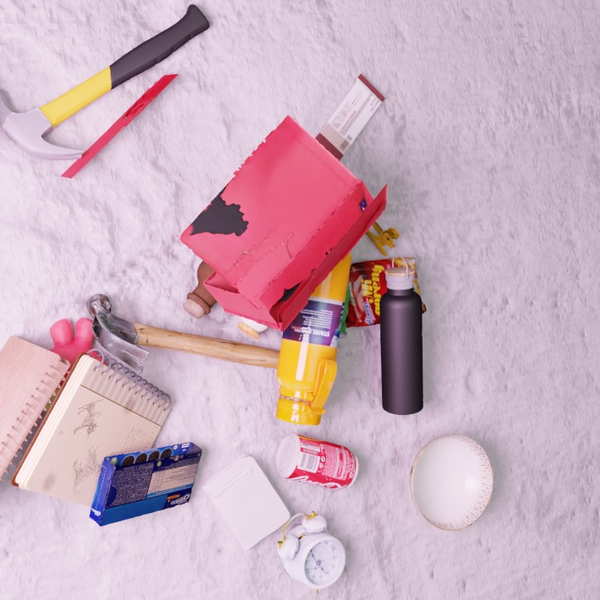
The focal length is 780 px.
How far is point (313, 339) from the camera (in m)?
0.985
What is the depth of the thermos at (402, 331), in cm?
112.8
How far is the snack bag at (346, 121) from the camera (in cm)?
116.6
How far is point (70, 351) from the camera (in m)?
0.953
